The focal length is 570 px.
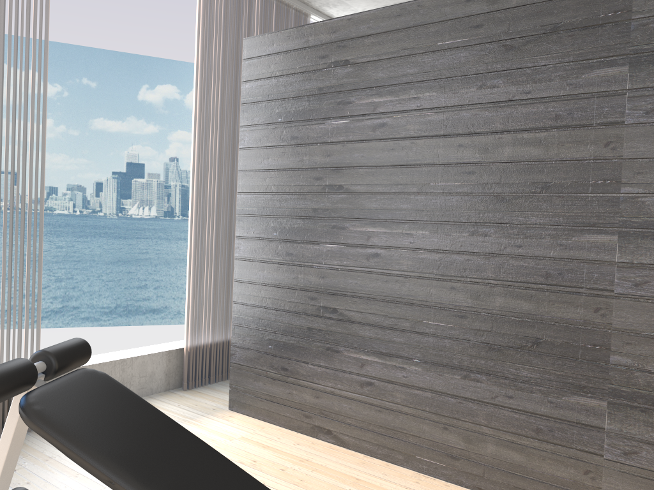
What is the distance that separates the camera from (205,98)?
364cm

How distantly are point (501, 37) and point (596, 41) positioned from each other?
38 centimetres

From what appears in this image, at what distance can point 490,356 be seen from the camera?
237 centimetres

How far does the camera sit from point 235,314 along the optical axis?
326 centimetres

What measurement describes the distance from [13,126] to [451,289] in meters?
2.18

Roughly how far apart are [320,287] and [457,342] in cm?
78

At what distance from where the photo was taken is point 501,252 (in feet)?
7.66

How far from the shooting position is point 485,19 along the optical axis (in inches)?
93.5

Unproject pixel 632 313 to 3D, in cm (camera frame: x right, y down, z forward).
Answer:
(111, 25, 205)

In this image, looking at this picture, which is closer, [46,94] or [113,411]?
[113,411]

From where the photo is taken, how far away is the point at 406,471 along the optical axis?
2.57 m

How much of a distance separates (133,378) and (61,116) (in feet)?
96.8

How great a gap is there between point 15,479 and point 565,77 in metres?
2.73

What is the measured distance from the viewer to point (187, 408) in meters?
3.30

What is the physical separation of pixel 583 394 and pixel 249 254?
1831 mm

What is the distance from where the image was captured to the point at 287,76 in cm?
303

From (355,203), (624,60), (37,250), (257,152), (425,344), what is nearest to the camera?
(624,60)

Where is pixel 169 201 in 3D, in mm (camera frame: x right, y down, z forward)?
(-8738, -2428, 31437)

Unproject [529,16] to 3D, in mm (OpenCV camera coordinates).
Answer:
(812, -914, 2267)

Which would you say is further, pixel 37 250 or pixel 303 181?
pixel 37 250

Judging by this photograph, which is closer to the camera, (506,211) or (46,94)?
(506,211)

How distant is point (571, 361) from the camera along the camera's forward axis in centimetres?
217

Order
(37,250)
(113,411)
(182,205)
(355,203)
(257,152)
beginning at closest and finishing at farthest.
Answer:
1. (113,411)
2. (355,203)
3. (257,152)
4. (37,250)
5. (182,205)
